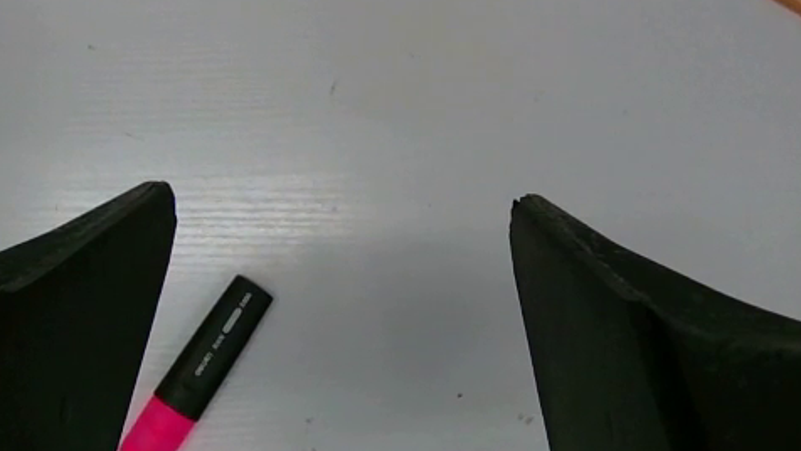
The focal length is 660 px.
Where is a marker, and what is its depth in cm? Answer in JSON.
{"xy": [199, 371], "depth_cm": 33.7}
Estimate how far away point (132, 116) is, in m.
0.372
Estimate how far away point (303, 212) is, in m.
0.370
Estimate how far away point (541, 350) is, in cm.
12.4
